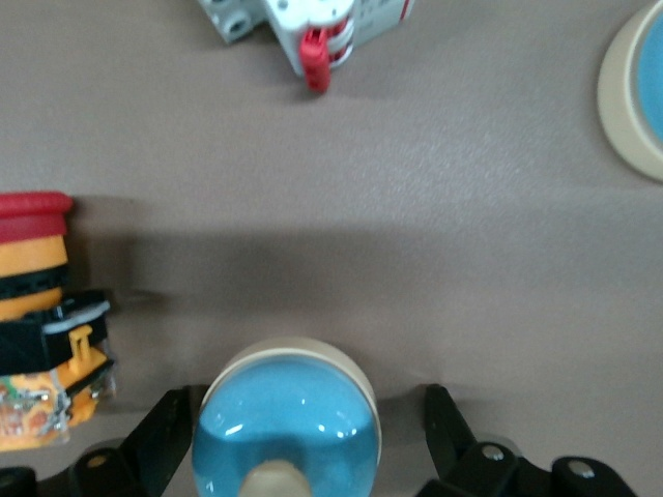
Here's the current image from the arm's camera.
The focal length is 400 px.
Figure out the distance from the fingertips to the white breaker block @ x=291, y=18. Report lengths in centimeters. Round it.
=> 13 cm, roughly.
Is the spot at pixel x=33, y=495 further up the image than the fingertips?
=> No.
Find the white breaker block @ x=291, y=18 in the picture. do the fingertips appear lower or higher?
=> In the picture, the fingertips appear lower than the white breaker block @ x=291, y=18.
